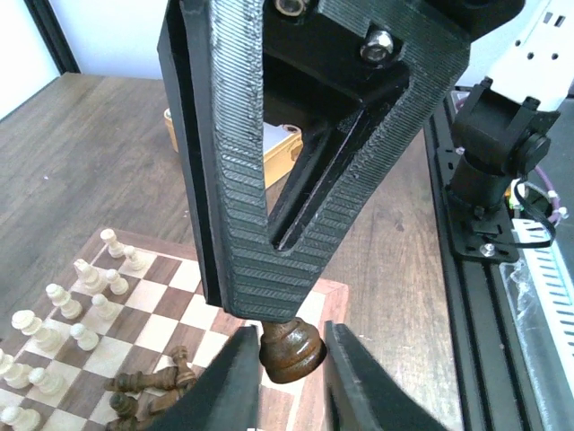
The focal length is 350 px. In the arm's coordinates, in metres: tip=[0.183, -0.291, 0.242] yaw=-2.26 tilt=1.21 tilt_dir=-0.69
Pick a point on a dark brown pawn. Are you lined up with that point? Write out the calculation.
Dark brown pawn: pixel (293, 349)
Spot straight below the gripper: (292, 346)
Offset right in the image ~ 0.000 m
Offset up in the image ~ -0.005 m
Image right, in the arm's axes = (cos(yaw), sin(yaw)) = (cos(-2.26), sin(-2.26)) = (-0.636, -0.772)
Image up, in the arm's axes = (-sin(yaw), cos(yaw)) = (0.772, -0.636)
Move = offset right * image right + offset up * image up = 0.000 * (-0.636, -0.772) + (-0.005) * (0.772, -0.636) = (-0.004, 0.003) m
Goal = tip + move = (0.183, -0.291) + (-0.004, 0.003) = (0.179, -0.288) m
Distance to move = sqrt((-0.004)**2 + 0.003**2) = 0.005 m
Lined up (within 0.02 m)? 0.005 < 0.02, so yes
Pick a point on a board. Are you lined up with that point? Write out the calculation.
Board: pixel (164, 313)
Spot straight below the gripper: (292, 346)
Offset right in the image ~ -0.121 m
Offset up in the image ~ 0.122 m
Image right, in the arm's axes = (cos(yaw), sin(yaw)) = (cos(-2.26), sin(-2.26)) = (-0.636, -0.772)
Image up, in the arm's axes = (-sin(yaw), cos(yaw)) = (0.772, -0.636)
Move = offset right * image right + offset up * image up = -0.121 * (-0.636, -0.772) + 0.122 * (0.772, -0.636) = (0.171, 0.016) m
Goal = tip + move = (0.183, -0.291) + (0.171, 0.016) = (0.354, -0.275) m
Distance to move = sqrt(0.171**2 + 0.016**2) = 0.172 m
Lined up (within 0.02 m)? 0.172 >= 0.02, so no
